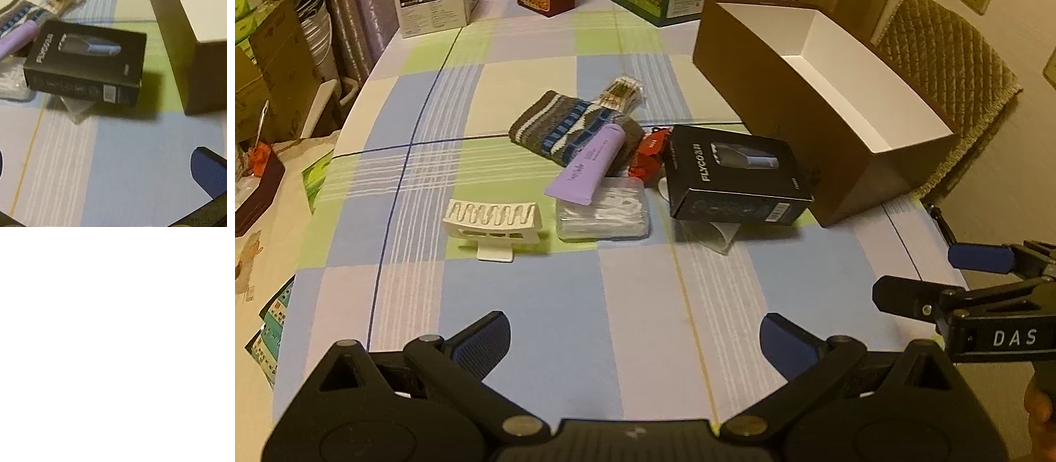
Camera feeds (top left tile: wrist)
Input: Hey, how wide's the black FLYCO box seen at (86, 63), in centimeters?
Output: approx. 8.8 centimeters
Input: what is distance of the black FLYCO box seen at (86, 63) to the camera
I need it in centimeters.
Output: approx. 30.5 centimeters
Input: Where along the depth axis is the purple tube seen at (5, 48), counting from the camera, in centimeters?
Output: approx. 38.7 centimeters
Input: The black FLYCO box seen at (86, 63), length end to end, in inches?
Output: approx. 5.0 inches
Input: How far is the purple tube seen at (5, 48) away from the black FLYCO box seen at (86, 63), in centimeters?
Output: approx. 14.4 centimeters
